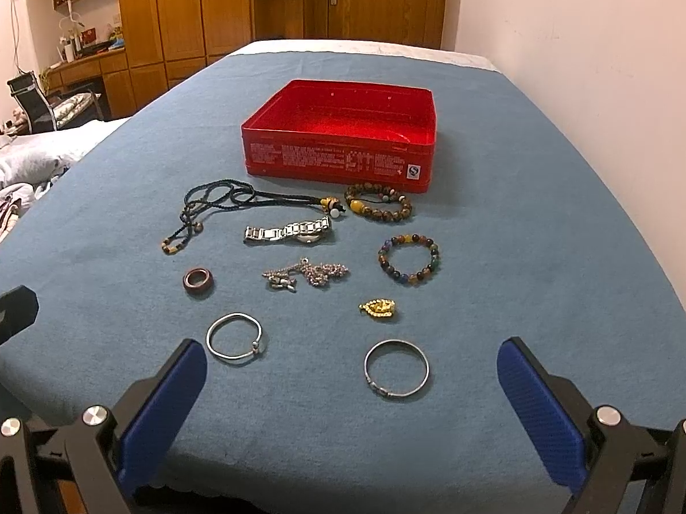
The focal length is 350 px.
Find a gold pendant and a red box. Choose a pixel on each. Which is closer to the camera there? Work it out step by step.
Gold pendant: pixel (380, 308), depth ≈ 29.5 cm
Red box: pixel (326, 121), depth ≈ 59.3 cm
Comparison: 29.5 < 59.3
Closer: gold pendant
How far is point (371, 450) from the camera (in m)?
0.211
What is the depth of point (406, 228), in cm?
38.4
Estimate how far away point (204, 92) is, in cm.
74.7
